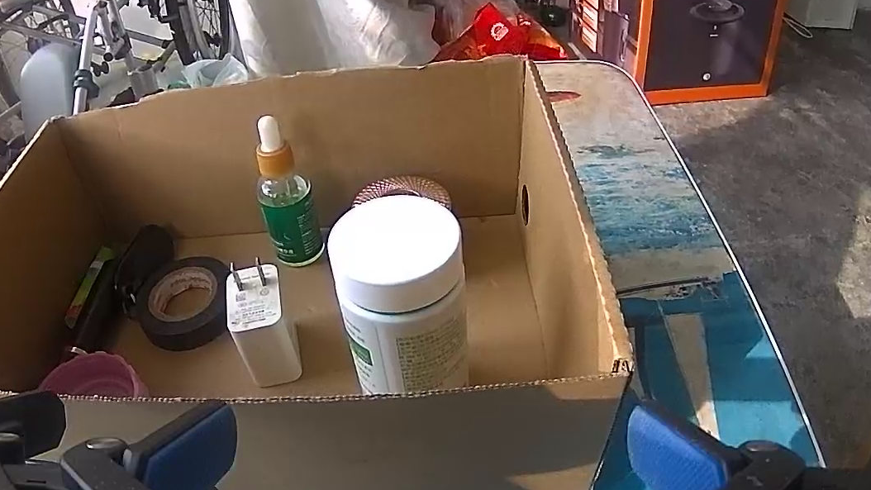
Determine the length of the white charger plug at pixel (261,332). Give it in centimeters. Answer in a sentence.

Based on the photo, the length of the white charger plug at pixel (261,332) is estimated at 6.5 centimeters.

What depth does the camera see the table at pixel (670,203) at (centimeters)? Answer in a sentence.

From the viewpoint of this photo, the table at pixel (670,203) is 42.1 centimeters away.

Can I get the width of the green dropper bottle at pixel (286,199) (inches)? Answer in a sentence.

Edge to edge, the green dropper bottle at pixel (286,199) spans 1.4 inches.

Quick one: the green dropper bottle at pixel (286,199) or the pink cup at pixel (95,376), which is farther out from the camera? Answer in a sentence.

Out of the pink cup at pixel (95,376) and the green dropper bottle at pixel (286,199), the one further from the camera is the green dropper bottle.

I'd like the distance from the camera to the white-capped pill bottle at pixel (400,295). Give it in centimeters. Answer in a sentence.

Seen from the camera, the white-capped pill bottle at pixel (400,295) lies at a depth of 23.1 centimeters.

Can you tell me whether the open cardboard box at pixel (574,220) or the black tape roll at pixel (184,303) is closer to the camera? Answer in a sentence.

Between the open cardboard box at pixel (574,220) and the black tape roll at pixel (184,303), the one that comes first in depth is the open cardboard box.

